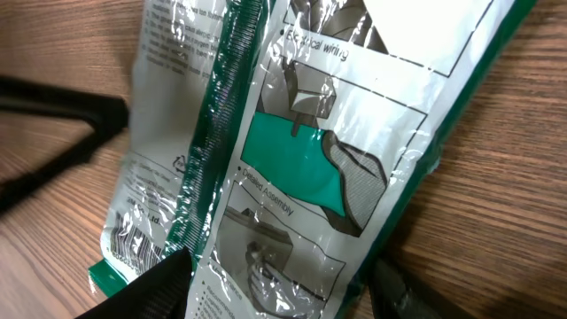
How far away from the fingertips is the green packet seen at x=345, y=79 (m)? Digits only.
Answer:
0.062
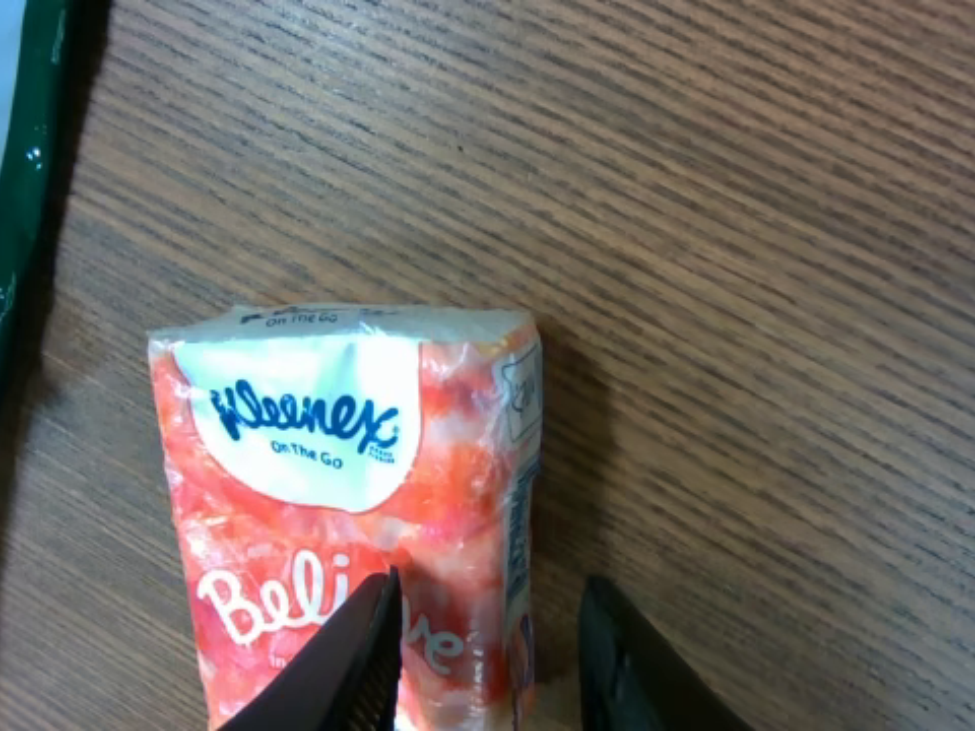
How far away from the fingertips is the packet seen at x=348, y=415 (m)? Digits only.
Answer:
0.034
